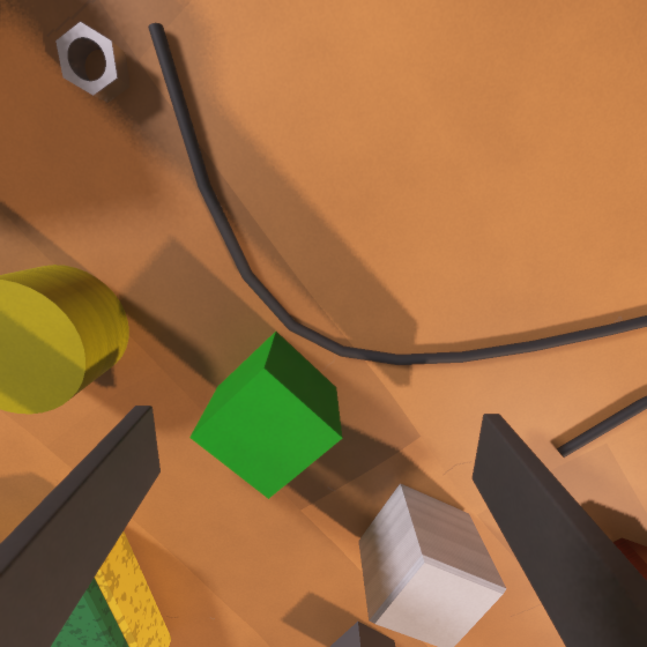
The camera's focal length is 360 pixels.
What's the range from the camera to the cube @ (426, 570)?
A) 7.1 in
B) 4.1 in
B
What's the range from the camera to the spot at pixel (71, 411)?
A) 9.1 in
B) 4.8 in
B
What's the range from the camera to the block @ (270, 417)?
A) 1.4 in
B) 2.2 in
C) 5.8 in
D) 3.6 in
D
What's the range from the camera to the spot at pixel (297, 581)?
A) 13.3 in
B) 20.1 in
C) 8.8 in
D) 5.8 in
D
What's the range from the camera to the nut @ (77, 56)?
A) 1.3 in
B) 2.1 in
C) 3.5 in
D) 0.8 in
C
What's the range from the camera to the spot at pixel (284, 19)?
A) 1.7 in
B) 0.8 in
C) 3.5 in
C
